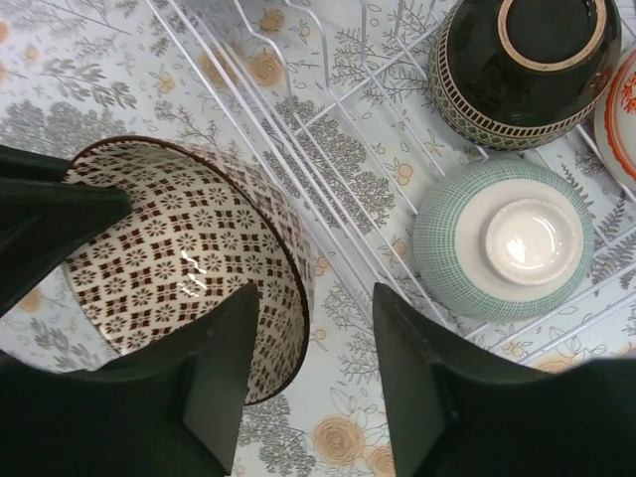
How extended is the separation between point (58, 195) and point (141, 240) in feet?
0.169

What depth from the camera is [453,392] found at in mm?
59

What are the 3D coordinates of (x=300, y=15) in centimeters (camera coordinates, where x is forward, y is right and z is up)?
(31.3, -1.4, 18.4)

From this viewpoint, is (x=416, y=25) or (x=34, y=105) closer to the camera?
(x=416, y=25)

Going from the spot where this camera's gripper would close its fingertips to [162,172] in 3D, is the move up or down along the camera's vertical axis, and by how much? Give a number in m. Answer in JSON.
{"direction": "up", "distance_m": 0.049}

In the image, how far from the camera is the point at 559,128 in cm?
23.5

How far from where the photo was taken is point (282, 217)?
0.132m

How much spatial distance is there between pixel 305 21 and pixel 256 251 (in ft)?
0.726

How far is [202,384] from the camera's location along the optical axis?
0.079m

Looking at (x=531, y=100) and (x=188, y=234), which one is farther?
(x=531, y=100)

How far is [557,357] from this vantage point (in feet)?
0.929

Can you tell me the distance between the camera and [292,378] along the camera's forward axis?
145 millimetres

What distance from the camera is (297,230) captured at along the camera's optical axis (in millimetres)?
140

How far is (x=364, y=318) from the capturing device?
30.9 centimetres

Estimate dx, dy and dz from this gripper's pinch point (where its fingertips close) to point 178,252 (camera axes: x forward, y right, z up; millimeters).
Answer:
(46, -69, 14)

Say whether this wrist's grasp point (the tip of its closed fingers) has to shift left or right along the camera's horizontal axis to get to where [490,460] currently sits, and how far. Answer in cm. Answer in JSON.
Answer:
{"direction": "right", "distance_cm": 2.5}

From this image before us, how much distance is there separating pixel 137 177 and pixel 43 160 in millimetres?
33

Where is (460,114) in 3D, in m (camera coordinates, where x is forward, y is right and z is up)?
(0.246, 0.090, 0.081)

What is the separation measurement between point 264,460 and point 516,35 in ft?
1.158

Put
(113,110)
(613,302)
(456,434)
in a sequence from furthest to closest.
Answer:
(113,110), (613,302), (456,434)

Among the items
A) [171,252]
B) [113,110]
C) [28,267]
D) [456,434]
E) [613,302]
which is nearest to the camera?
[456,434]

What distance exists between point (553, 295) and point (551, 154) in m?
0.115

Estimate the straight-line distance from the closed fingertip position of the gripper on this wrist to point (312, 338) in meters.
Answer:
0.178

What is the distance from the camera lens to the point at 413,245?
10.61 inches

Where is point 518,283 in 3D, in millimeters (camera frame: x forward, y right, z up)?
(211, 109, -22)

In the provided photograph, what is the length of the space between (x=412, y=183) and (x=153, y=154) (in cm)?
20.5

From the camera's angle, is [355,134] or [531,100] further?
[355,134]
